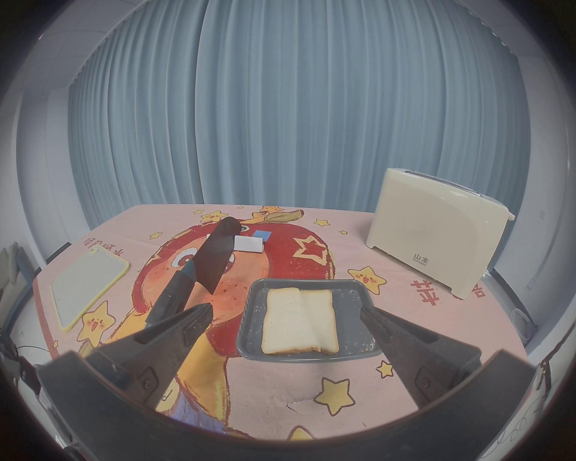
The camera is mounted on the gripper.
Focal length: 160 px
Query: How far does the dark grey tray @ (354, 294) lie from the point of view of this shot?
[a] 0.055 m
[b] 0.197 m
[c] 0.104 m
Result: b
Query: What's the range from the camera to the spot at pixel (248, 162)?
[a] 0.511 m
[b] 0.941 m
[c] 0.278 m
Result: b
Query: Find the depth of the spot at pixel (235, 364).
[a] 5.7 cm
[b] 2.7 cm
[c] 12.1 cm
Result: c
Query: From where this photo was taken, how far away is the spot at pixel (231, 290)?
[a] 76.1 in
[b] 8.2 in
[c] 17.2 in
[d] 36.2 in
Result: b
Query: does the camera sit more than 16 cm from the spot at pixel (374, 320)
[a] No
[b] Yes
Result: a
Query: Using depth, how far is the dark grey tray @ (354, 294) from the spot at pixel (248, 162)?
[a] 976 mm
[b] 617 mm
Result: a
